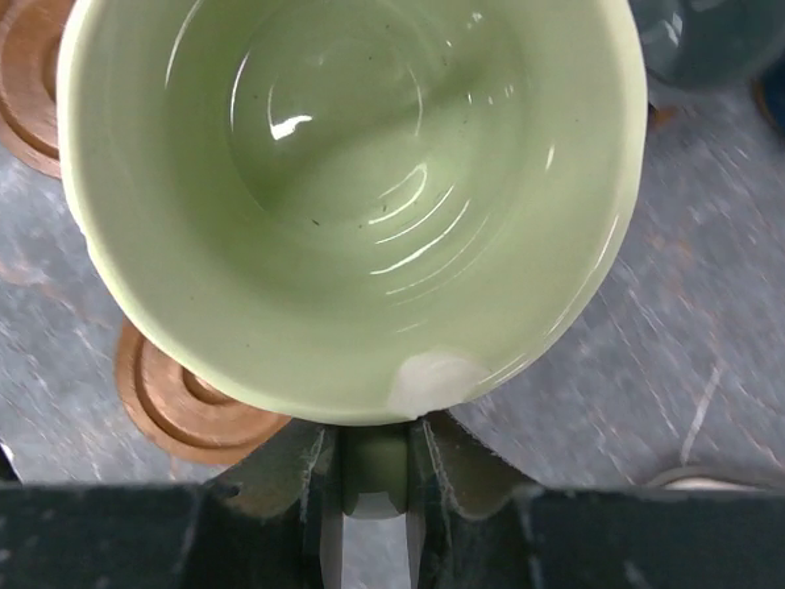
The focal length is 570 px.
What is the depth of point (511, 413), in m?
0.341
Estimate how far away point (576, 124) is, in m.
0.092
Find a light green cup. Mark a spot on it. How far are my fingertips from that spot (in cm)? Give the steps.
Where the fingertips would meet: pixel (376, 382), depth ≈ 15.0 cm
Light green cup: pixel (352, 164), depth ≈ 13.3 cm
Forward = object depth - fingertip depth = 13.3 - 15.0 = -1.7 cm
Right of the fingertips ≈ -0.6 cm
Down from the fingertips ≈ -5.3 cm
Total distance = √(forward² + right² + down²) = √((-1.7)² + (-0.6)² + (-5.3)²) = 5.6 cm
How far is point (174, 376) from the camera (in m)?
0.311
